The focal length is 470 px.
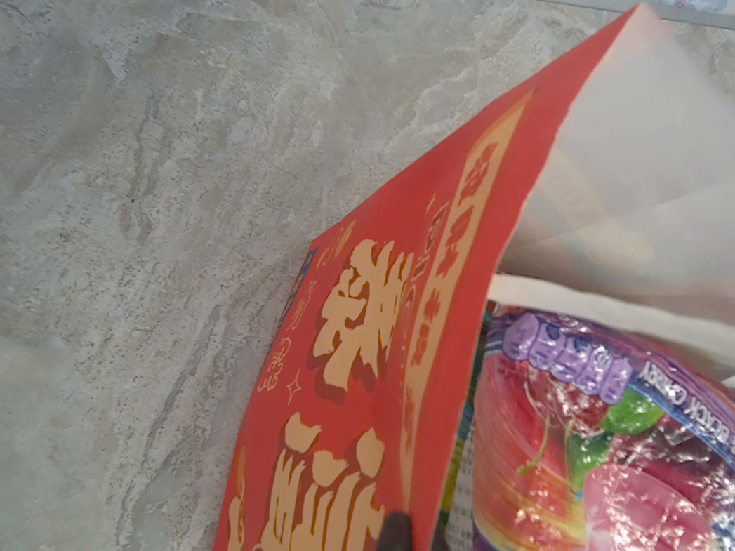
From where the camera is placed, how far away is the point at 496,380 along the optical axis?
0.389 feet

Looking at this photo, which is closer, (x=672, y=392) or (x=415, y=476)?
(x=415, y=476)

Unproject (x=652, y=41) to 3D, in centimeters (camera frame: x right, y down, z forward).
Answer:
(6.5, -5.0, 9.9)

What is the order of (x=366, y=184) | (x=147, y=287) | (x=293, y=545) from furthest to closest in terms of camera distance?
(x=366, y=184)
(x=147, y=287)
(x=293, y=545)

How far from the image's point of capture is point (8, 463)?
0.272 meters

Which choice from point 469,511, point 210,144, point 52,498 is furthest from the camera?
point 210,144

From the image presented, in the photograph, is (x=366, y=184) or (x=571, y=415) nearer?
(x=571, y=415)

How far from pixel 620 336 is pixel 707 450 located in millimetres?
44

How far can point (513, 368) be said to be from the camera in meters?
0.119

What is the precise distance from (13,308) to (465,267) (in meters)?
0.295

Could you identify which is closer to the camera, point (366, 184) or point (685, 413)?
point (685, 413)

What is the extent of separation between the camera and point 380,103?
1.289ft

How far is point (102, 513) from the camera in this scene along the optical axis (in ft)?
0.912

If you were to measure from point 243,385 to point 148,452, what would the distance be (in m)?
0.060

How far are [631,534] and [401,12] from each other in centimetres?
41.8

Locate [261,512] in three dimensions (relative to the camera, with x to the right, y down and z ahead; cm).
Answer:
(-3.7, 8.1, 17.9)

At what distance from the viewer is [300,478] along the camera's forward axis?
151 millimetres

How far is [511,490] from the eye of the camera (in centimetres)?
11.4

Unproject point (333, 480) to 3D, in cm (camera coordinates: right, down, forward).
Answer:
(-0.8, 5.2, 13.1)

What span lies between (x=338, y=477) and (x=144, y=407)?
20.7cm

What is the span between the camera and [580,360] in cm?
12.2

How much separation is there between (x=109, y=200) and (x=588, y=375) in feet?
0.988

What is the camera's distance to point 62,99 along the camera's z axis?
1.058 feet
